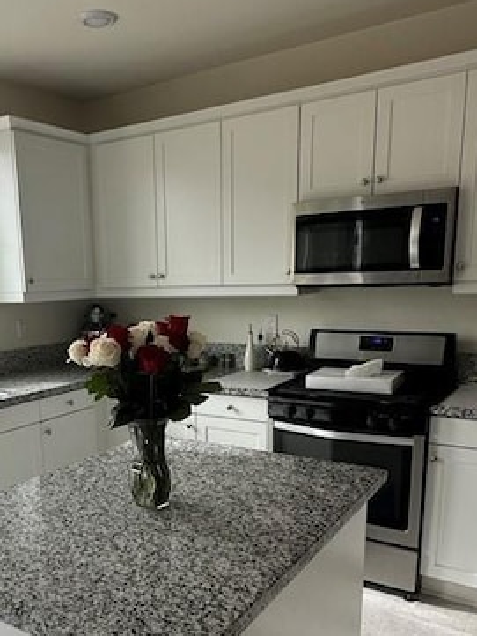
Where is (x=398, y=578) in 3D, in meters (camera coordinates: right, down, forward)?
(0.75, 1.28, 2.87)

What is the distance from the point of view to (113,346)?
1.38m

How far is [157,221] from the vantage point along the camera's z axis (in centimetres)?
381

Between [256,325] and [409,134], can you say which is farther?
[256,325]

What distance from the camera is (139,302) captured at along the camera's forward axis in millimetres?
4376

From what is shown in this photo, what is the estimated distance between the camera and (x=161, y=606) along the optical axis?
1056 mm

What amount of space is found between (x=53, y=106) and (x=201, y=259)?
5.26ft

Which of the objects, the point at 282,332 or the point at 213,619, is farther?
the point at 282,332

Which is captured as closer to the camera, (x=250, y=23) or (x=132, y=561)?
(x=132, y=561)

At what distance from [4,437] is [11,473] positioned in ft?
0.67

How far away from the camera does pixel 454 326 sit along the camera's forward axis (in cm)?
334

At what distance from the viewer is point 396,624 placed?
2659 millimetres

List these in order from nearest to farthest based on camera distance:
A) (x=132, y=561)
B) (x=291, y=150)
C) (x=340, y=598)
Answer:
(x=132, y=561), (x=340, y=598), (x=291, y=150)

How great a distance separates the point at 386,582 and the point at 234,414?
112 centimetres

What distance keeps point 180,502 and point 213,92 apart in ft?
9.90

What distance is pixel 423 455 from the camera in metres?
2.81

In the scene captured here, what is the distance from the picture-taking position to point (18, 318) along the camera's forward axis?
3869 mm

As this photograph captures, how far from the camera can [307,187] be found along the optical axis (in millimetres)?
3366

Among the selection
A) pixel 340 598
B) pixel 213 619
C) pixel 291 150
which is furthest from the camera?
pixel 291 150

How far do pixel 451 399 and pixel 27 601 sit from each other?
2.34 m

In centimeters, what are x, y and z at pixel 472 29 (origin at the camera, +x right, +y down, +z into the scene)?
(106, -130, 327)

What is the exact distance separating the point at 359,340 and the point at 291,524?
2177 millimetres

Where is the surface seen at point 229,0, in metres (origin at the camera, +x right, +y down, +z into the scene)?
(-0.08, -1.40, 3.03)
